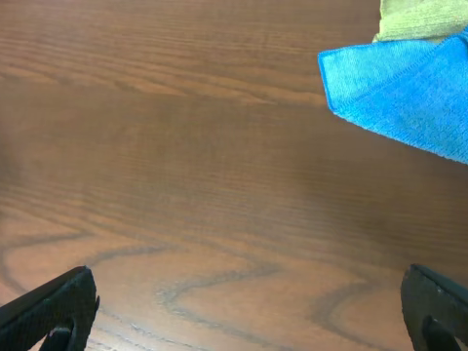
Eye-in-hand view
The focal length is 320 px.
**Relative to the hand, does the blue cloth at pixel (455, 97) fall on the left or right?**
Right.

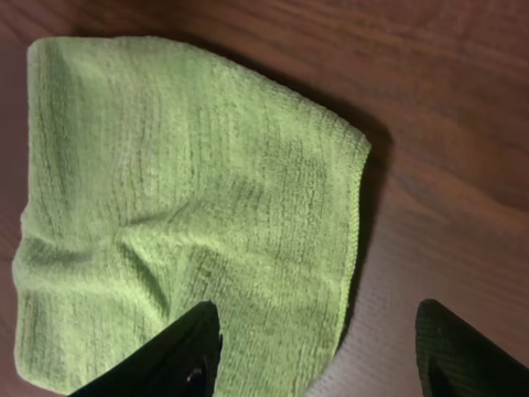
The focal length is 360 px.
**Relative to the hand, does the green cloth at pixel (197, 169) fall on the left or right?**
Left.

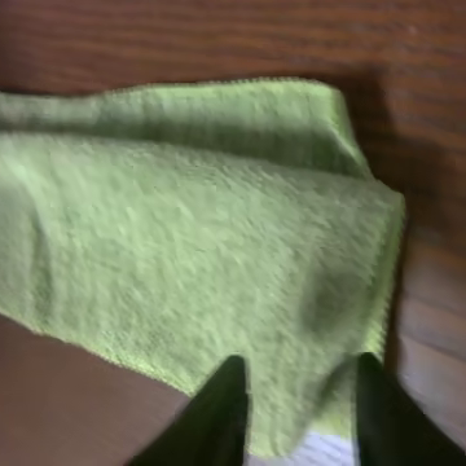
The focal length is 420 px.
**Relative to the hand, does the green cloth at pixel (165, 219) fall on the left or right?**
Left.

